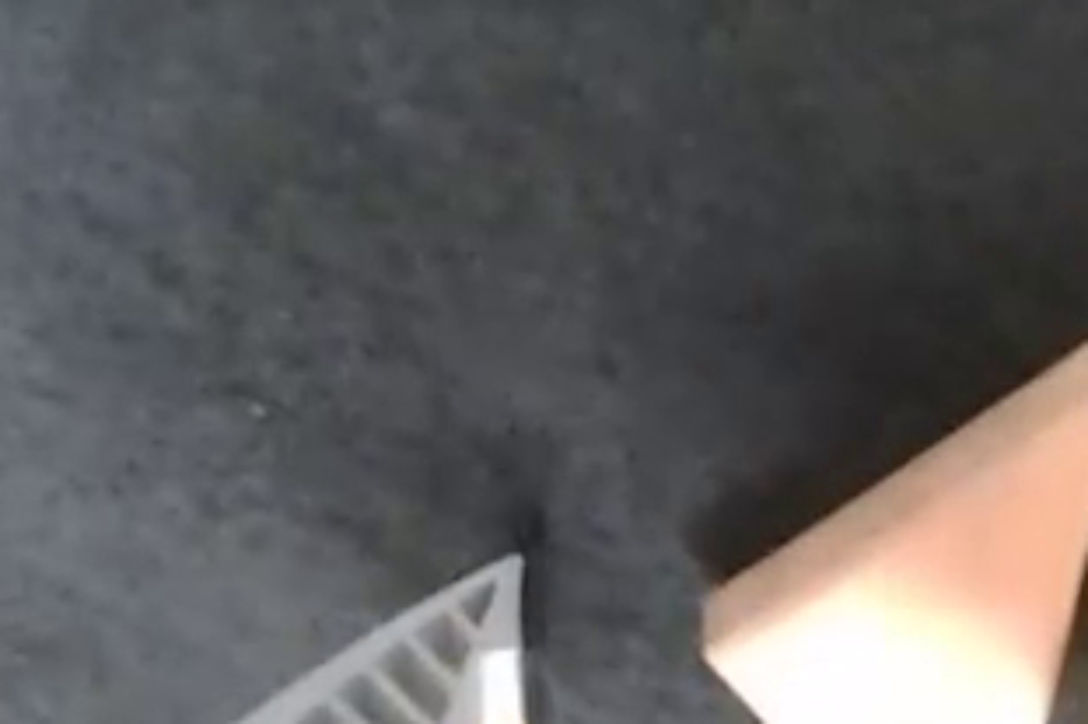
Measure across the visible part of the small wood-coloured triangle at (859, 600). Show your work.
Physical size ≈ 2.3 cm
Edge pixels: (744, 572), (1063, 650)
Size in pixels = √((1063 - 744)² + (650 - 572)²) = 328 px
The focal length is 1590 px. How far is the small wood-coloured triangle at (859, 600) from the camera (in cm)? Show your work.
Distance = focal length · physical size / size in pixels = 1590 · 2.3 / 328 = 11.1 cm
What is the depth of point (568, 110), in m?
0.101
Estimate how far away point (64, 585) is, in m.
0.119
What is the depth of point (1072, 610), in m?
0.112
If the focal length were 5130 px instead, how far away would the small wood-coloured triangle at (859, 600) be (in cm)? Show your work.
Distance = focal length · physical size / size in pixels = 5130 · 2.3 / 328 = 36.0 cm
